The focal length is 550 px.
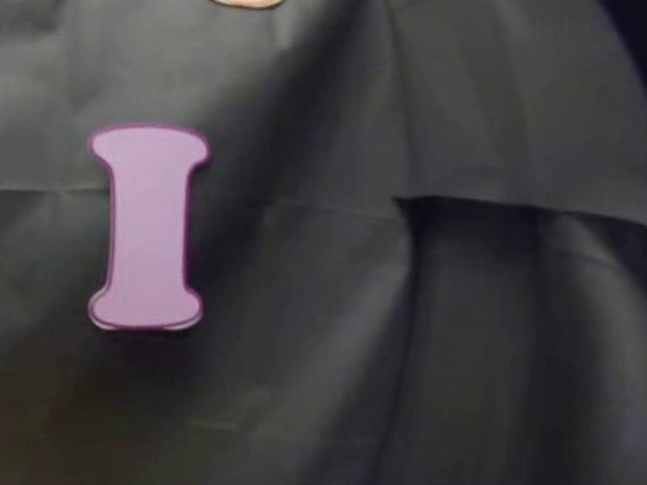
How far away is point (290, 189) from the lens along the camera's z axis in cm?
87.2

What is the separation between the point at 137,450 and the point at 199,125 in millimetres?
568

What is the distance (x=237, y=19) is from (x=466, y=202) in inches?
18.64

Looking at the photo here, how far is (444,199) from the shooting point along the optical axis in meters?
0.947

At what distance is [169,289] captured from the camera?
29.93 inches

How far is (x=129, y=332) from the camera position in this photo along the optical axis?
0.742 metres

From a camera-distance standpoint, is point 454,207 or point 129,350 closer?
point 129,350

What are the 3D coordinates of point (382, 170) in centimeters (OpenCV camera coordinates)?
(11.1, -14.1, 95.9)

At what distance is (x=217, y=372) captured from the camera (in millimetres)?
796

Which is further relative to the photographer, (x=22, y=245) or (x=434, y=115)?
(x=434, y=115)

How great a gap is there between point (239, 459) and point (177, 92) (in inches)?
25.48

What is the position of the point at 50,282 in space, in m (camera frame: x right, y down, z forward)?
(-0.375, 0.056, 0.693)

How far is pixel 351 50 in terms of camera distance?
3.166 ft

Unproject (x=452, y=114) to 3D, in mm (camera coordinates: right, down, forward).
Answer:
(239, -248, 901)

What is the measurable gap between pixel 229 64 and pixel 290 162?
7.68 inches

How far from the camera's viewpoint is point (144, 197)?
756mm

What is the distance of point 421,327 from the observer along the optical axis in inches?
37.50

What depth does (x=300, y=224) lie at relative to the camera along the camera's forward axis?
87.3cm

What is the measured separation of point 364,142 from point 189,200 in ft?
1.130

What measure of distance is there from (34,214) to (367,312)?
0.542 metres
